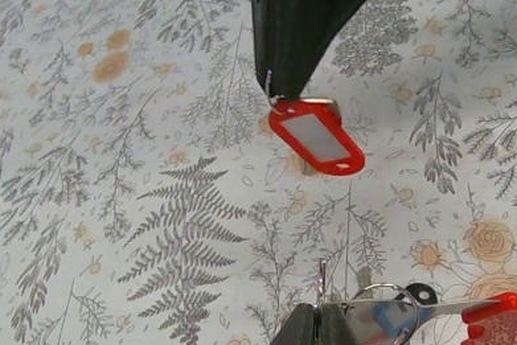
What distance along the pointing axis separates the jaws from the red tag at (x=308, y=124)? approx. 58 millimetres
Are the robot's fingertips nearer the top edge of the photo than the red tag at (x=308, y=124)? no
